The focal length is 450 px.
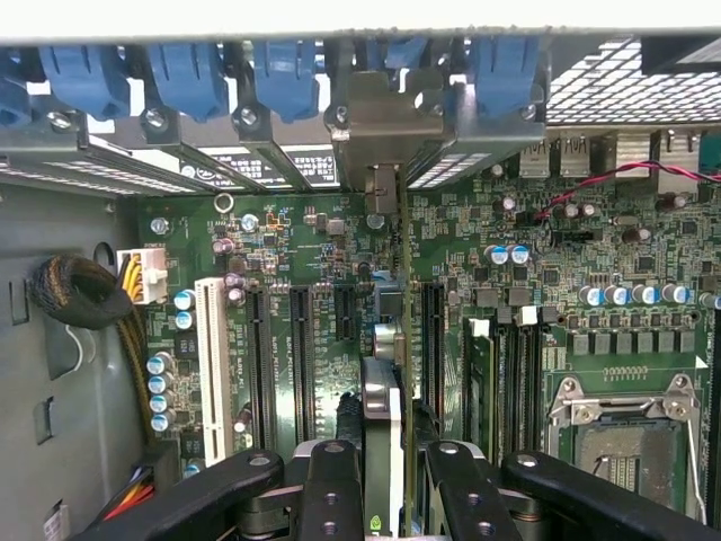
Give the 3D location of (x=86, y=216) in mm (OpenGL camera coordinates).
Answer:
(-109, 23, -176)

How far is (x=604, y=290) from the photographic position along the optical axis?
0.211m

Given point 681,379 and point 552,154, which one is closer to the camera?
point 552,154

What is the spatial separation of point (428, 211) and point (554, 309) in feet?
0.239

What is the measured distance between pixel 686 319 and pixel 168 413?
0.252 metres

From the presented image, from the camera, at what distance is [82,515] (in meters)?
0.170

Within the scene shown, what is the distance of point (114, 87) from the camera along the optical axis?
0.086 metres

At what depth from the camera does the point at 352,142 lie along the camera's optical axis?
0.336 feet

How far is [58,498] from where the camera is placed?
6.19 inches

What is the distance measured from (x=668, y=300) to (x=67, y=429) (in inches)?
10.41

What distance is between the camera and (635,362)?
21.4cm

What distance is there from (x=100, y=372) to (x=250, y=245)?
0.083 metres

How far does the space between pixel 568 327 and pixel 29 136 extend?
0.705ft

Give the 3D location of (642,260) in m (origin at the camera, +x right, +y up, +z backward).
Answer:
(0.135, 0.007, -0.210)

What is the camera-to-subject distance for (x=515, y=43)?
8.0cm

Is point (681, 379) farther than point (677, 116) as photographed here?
Yes

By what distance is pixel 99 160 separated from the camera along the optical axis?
0.111m

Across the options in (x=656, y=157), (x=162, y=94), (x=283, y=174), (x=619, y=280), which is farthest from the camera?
(x=619, y=280)

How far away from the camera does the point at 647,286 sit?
0.208 metres

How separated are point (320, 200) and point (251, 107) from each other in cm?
11.1

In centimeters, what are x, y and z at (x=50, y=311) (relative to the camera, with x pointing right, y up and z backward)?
(-10.1, -1.2, -14.4)

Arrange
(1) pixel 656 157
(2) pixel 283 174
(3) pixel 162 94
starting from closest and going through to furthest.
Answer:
(3) pixel 162 94, (2) pixel 283 174, (1) pixel 656 157
